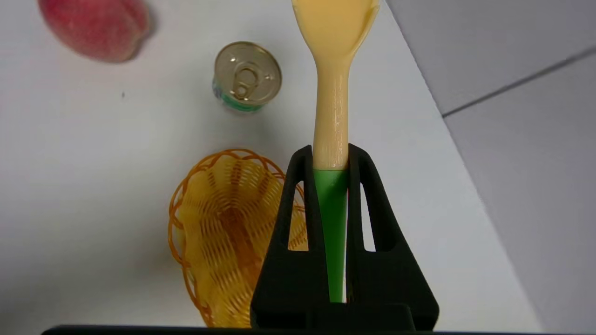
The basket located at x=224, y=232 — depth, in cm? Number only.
27.1
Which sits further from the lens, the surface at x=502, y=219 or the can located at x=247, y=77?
surface at x=502, y=219
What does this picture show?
A black gripper holds a wooden utensil with a green handle end above a pale surface with a woven basket, a small can and a reddish fruit on it.
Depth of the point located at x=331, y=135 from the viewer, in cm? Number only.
11.5
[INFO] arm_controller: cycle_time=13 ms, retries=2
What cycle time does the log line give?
The log line gives a cycle time of 13 ms.
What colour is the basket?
The basket is yellow.
